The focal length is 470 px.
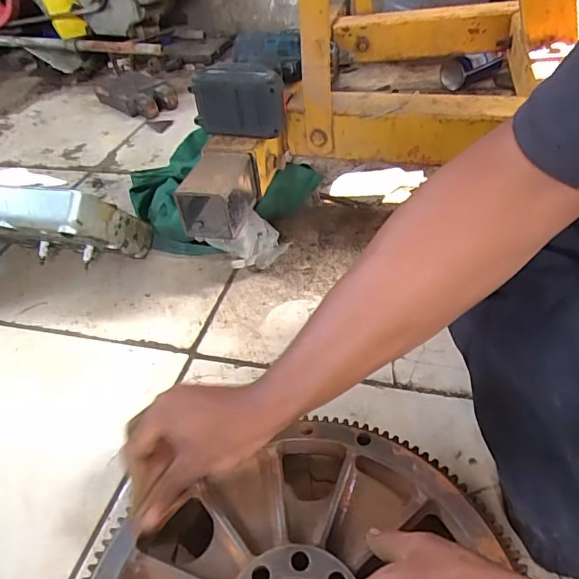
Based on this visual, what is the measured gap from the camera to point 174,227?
69.4cm

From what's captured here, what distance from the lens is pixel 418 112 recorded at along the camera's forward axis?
604 mm

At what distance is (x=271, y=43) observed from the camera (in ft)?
2.226

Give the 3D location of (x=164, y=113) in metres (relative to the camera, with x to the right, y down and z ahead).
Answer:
(-0.290, -0.409, 1.101)

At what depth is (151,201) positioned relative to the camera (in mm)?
801

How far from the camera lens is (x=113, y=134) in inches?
41.31

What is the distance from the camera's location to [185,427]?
0.365m

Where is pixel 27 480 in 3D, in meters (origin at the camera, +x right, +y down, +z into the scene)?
(-0.256, 0.187, 0.463)

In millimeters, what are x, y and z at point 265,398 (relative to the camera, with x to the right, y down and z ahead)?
(-18, 84, 362)

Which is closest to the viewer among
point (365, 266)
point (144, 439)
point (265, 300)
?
point (365, 266)

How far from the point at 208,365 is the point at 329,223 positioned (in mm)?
314

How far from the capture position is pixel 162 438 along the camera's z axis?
1.228 feet

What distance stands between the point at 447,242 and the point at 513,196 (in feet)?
0.157

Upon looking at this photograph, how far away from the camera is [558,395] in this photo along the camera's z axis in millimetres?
335

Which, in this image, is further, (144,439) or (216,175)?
(216,175)

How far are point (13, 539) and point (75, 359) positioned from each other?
21.0 cm

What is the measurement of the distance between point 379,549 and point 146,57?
1.323 metres

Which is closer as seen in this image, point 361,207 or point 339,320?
point 339,320

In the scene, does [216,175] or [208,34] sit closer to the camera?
[216,175]

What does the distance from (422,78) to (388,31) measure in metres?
0.245

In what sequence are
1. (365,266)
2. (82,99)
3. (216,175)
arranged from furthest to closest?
(82,99), (216,175), (365,266)

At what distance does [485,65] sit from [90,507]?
1.079 meters

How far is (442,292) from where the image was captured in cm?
32.4
